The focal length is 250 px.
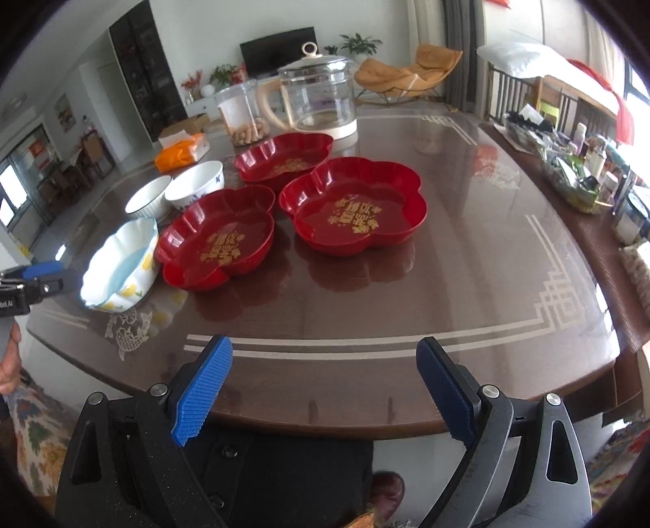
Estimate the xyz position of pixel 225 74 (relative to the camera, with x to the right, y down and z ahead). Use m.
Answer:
(-1.148, -2.318, 2.153)

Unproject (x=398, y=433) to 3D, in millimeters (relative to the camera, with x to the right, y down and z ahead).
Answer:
(63, 135, 166)

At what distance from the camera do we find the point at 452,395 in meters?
0.07

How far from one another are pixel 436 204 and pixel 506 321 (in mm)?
185

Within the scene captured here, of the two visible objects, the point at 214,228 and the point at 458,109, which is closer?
the point at 214,228

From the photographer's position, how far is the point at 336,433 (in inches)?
6.82

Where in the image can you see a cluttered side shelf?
(568, 170)

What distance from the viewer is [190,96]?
2.29 metres

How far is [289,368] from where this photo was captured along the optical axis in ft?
0.69

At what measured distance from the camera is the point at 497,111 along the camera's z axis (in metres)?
1.47

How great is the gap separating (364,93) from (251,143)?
79.89 inches

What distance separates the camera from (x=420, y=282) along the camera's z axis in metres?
0.24

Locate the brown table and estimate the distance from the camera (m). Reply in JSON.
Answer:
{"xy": [406, 309], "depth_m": 0.228}

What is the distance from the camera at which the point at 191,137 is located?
526 millimetres

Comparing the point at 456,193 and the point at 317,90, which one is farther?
the point at 317,90

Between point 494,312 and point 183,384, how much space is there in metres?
0.26

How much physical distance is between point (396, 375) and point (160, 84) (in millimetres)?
3743

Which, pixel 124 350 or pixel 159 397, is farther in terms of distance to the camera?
pixel 124 350

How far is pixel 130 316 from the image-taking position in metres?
0.28
